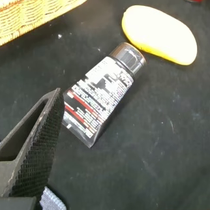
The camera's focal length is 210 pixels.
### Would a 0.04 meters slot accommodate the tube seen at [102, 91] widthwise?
No

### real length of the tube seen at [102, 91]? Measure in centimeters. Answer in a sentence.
End to end, the tube seen at [102, 91] spans about 12.9 centimeters.

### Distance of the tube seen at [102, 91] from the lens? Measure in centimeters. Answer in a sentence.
The estimated depth of the tube seen at [102, 91] from the camera is 25.7 centimeters.

